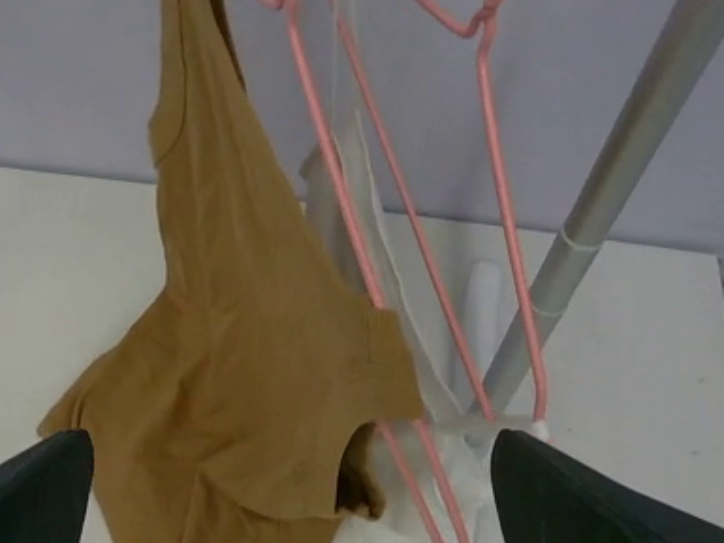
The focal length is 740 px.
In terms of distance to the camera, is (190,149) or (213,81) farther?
(190,149)

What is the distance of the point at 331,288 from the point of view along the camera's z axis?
0.998 ft

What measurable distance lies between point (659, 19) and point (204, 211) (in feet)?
1.15

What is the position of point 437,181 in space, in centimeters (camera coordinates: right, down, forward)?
(7.0, -8.4, 72.0)

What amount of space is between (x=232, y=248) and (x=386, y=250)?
0.362ft

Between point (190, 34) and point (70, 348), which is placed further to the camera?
point (70, 348)

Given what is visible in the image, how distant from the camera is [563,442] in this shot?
0.65 m

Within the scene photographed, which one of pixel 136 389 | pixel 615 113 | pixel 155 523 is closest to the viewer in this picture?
pixel 155 523

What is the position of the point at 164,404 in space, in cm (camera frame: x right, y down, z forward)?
(-16.2, 10.9, 58.5)

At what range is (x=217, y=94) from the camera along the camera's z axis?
0.38m

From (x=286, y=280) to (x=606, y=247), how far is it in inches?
19.09

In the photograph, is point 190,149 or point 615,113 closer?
point 190,149

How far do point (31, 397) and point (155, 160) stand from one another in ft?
0.82

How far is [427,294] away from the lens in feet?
2.33

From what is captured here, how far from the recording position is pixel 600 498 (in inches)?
4.00

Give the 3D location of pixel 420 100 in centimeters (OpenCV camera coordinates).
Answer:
(4.7, -14.1, 63.4)

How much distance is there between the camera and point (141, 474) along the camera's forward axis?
561 millimetres

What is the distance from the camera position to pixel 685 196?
717mm

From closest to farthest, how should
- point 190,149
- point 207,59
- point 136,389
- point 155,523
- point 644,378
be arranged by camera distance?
point 207,59 < point 190,149 < point 155,523 < point 136,389 < point 644,378

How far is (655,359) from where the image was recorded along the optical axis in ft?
2.30

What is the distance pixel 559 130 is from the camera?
655 millimetres

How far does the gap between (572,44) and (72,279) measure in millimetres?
471

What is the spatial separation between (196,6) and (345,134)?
118mm
